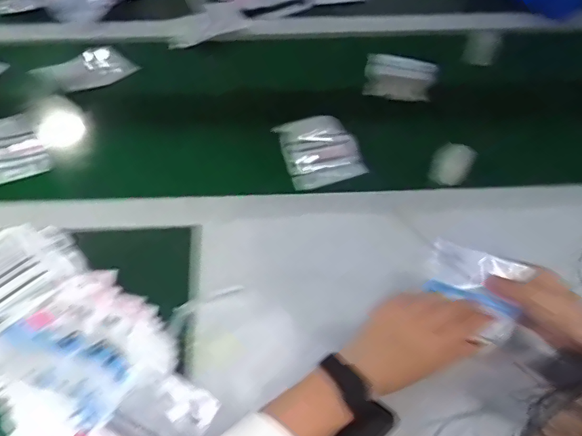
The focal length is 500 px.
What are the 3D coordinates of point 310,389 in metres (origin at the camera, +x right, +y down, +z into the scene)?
(0.018, 0.156, 0.459)

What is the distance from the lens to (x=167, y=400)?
0.522 meters

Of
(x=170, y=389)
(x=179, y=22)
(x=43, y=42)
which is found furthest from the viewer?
(x=43, y=42)

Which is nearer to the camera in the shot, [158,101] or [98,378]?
[98,378]

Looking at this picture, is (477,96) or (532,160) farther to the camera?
(532,160)

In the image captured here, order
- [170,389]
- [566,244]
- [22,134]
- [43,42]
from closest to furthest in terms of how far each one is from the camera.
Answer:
[170,389] < [566,244] < [22,134] < [43,42]

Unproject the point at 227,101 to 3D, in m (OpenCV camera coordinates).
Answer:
(-0.116, -0.216, 0.932)

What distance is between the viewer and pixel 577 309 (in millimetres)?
507

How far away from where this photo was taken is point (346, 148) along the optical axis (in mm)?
765

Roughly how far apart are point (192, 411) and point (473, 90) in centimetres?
76.8

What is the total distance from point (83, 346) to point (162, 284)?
0.204m

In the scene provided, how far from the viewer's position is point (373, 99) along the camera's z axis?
33.24 inches

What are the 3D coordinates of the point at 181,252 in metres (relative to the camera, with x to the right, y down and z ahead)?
(-0.159, 0.051, 0.730)

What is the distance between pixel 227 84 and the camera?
2.990 ft

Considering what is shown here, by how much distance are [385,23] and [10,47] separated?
76.6 cm

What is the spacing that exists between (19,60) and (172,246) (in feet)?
2.040

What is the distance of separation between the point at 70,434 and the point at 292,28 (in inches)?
32.35

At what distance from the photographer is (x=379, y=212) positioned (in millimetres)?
693

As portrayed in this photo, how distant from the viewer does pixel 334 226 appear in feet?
2.225

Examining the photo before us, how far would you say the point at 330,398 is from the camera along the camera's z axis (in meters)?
0.456

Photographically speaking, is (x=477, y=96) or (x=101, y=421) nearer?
(x=101, y=421)

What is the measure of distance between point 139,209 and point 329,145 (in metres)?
0.292

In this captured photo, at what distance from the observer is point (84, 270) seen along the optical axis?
25.28 inches
